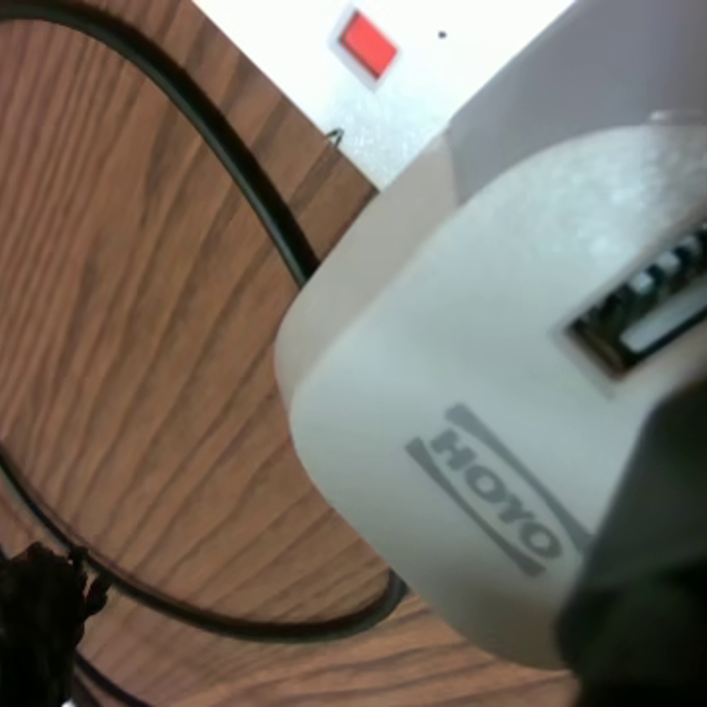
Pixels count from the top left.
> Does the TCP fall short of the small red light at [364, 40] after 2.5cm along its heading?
No
